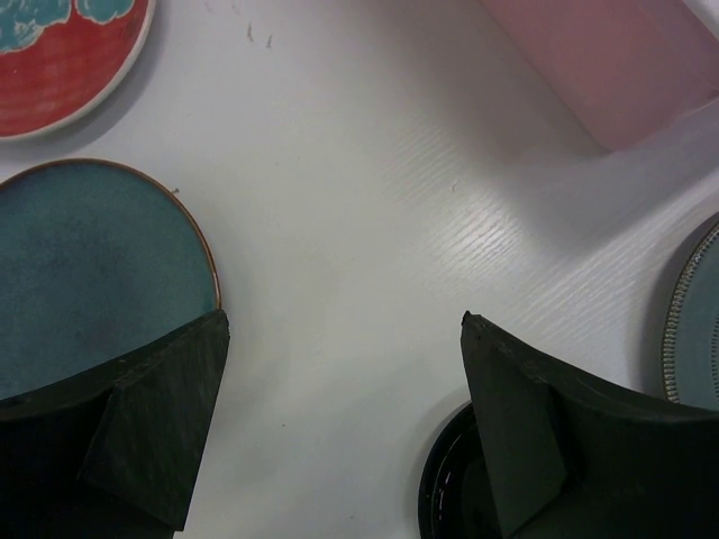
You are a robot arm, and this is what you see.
Query: To back away from the red plate near (x=69, y=51), should the gripper move toward the left or right side of the image?
Result: Right
Query: Suppose a robot must pull the blue flower near (x=24, y=28), not push it, so it lines up with the image centre. Which side of the blue flower near (x=24, y=28) should the gripper hold, right or left?
Result: Right
Query: If this photo were rotated 180 degrees, would the blue flower near (x=24, y=28) end up right of centre?
Result: Yes
